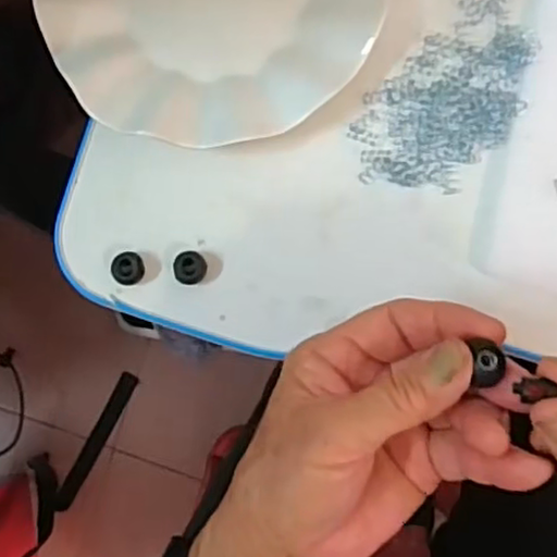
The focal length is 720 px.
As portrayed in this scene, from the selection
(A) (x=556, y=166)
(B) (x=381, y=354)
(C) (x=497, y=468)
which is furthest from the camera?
(A) (x=556, y=166)

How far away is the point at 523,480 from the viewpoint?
0.269 m

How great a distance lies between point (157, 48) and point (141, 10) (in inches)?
0.96

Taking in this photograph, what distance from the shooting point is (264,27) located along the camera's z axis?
15.56 inches

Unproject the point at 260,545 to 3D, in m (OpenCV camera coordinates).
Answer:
(-0.008, 0.107, 0.292)

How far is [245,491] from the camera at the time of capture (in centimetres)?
29.1

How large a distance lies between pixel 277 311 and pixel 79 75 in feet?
0.544

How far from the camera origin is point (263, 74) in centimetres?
38.9

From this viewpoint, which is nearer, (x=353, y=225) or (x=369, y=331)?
(x=369, y=331)

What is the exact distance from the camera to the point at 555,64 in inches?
15.27

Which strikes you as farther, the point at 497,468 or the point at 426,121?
the point at 426,121

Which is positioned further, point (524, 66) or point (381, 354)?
point (524, 66)

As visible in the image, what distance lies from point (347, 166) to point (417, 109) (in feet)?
0.158

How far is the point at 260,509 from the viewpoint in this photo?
28.7cm

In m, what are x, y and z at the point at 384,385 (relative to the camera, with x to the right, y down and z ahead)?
(0.040, 0.041, 0.282)

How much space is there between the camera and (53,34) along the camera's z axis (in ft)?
1.229

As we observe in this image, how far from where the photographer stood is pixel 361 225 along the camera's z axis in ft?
1.269

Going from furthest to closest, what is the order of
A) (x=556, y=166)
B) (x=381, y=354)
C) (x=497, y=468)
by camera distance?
(x=556, y=166), (x=381, y=354), (x=497, y=468)

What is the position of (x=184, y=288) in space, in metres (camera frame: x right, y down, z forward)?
(-0.051, 0.005, 0.386)

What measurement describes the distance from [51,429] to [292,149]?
29.92 inches

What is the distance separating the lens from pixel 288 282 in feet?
1.266

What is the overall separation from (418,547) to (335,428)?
0.910 ft

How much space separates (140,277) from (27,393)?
2.260 ft
